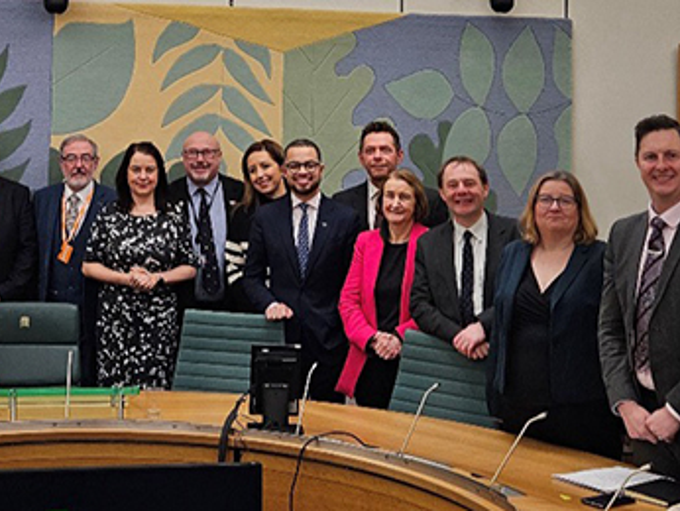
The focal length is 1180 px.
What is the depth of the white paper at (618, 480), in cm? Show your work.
Edges: (553, 476), (669, 478)
True span ≈ 26.8 cm
Span in the image = sqrt((669 - 553)^2 + (478 - 476)^2) = 116 px
Distance = focal length * true span / span in the image = 1180 * 26.8 / 116 = 272.6 cm
